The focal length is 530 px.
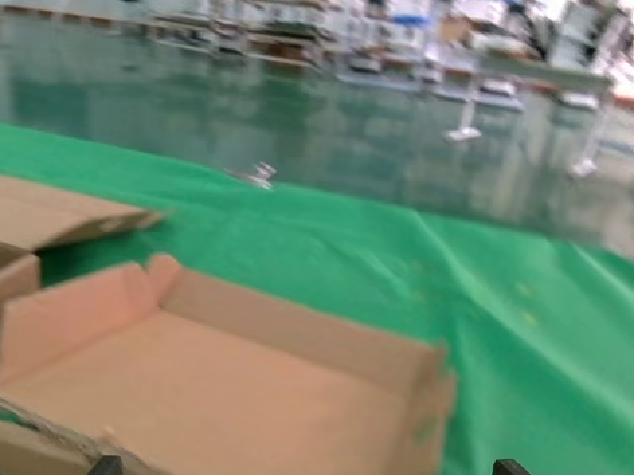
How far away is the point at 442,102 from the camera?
415.5 cm

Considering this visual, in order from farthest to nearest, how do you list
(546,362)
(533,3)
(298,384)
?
(533,3), (546,362), (298,384)

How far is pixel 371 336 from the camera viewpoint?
16.62 inches

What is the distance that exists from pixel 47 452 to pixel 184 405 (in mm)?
82

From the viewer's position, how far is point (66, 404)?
298 millimetres

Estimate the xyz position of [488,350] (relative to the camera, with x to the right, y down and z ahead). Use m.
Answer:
(0.146, 0.097, 0.452)

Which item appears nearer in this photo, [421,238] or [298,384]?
[298,384]

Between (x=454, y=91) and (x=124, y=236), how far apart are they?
4222 millimetres

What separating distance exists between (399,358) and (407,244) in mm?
227

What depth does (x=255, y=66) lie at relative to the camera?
15.616 ft

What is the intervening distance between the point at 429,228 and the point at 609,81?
2.732 metres

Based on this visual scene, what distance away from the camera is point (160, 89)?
150.04 inches

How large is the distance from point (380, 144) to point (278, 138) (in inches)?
23.78

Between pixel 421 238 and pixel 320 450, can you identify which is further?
pixel 421 238

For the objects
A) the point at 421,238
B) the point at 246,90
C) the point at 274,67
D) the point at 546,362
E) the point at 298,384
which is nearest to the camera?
the point at 298,384

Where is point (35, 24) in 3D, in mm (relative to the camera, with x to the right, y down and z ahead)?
(-2899, -2196, 5320)

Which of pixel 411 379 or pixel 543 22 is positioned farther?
pixel 543 22

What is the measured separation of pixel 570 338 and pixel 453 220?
9.54 inches

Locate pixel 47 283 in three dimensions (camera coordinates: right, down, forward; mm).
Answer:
(-241, 41, 456)

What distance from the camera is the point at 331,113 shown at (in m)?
3.633

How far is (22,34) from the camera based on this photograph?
485.9cm

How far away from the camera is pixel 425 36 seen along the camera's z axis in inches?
178.70

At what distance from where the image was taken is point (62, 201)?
59.6 centimetres
